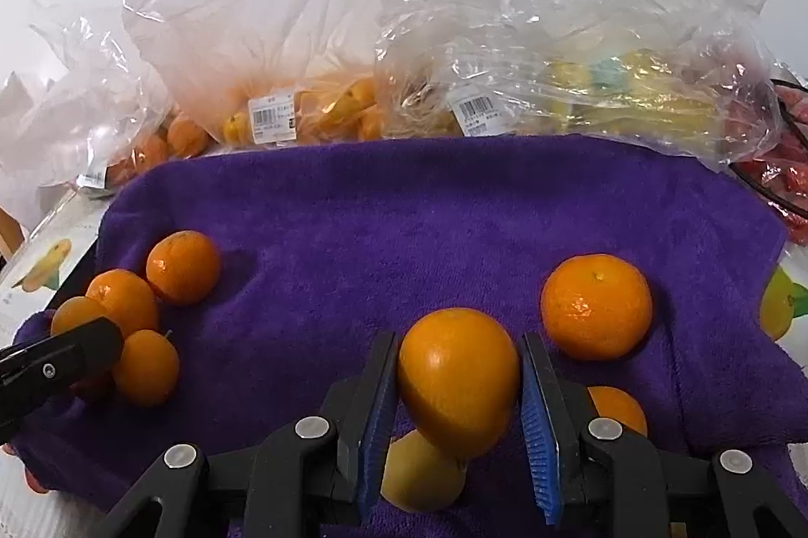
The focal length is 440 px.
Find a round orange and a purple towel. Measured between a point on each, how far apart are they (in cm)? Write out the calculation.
Round orange: pixel (595, 300), depth ≈ 14.5 cm
Purple towel: pixel (341, 245), depth ≈ 22.4 cm
Offset in the image plane ≈ 10.9 cm
Depth offset = 22.4 - 14.5 = 7.9 cm
Straight-line distance = sqrt(offset in the image plane^2 + depth offset^2) = sqrt(10.9^2 + 7.9^2) = 13.5 cm
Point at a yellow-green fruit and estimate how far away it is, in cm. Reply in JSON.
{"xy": [420, 477], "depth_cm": 10.8}
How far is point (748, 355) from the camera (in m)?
0.111
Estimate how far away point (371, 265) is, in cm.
21.0
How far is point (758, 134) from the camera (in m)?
0.162
